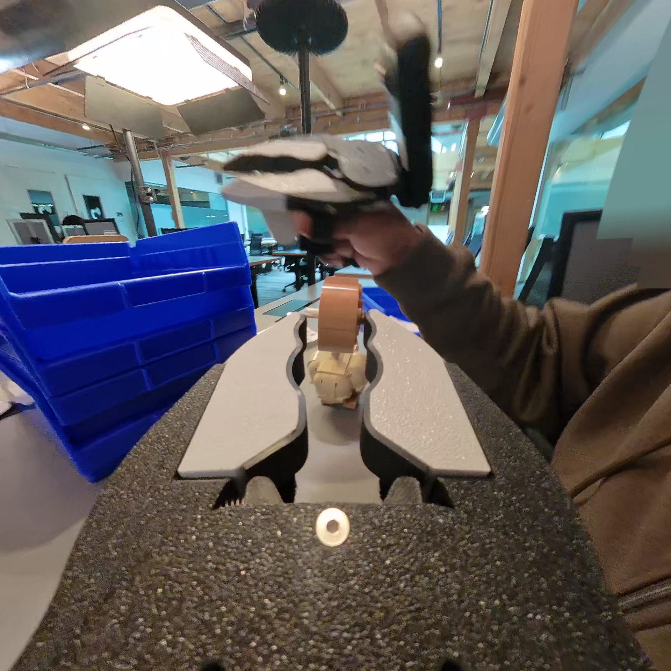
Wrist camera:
Judge whether the point at (385,670) lies more than 3 inches away from the camera.
no
Does the camera see the point at (303,409) from a shorter distance than the point at (416,129)?
yes
How far back is the point at (478,346) relative to the point at (309,174), as seen by the camera? Roughly is fine.
roughly 3 inches
Is the point at (193,363) in front of the point at (554,80), as seen from the camera?
yes
How far does the point at (193,363) sit from the point at (303,409)? Roughly is fine.
roughly 10 inches
Measure how far the point at (478,346) and the point at (385,670) are from each other. Roughly is fine.
roughly 13 inches
